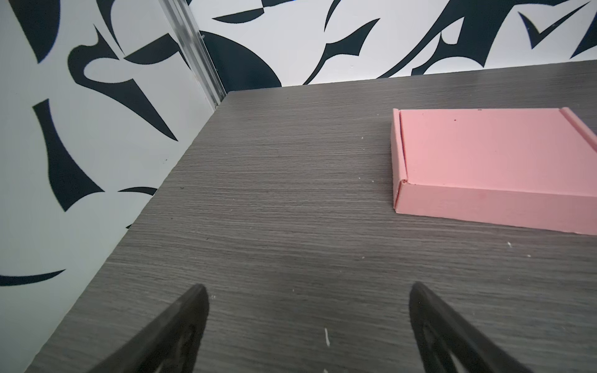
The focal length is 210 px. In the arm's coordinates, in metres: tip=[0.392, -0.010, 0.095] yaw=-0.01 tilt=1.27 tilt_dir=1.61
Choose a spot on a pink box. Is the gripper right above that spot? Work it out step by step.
Pink box: pixel (498, 166)
Spot straight below the gripper: (321, 339)
Gap right in the image: about 0.155 m
Gap up in the image: about 0.094 m
Image right, in the arm's axes = (cos(yaw), sin(yaw)) = (cos(-0.01), sin(-0.01)) = (1.000, -0.010)
Image up, in the arm's axes = (-sin(yaw), cos(yaw)) = (0.010, 1.000)
Move = gap right * image right + gap up * image up = 0.155 * (1.000, -0.010) + 0.094 * (0.010, 1.000) = (0.156, 0.092) m
Target = tip + move = (0.392, -0.010) + (0.156, 0.092) = (0.548, 0.082) m
Distance to move = sqrt(0.156^2 + 0.092^2) = 0.181 m
Lined up (within 0.02 m)? 0.181 >= 0.02, so no
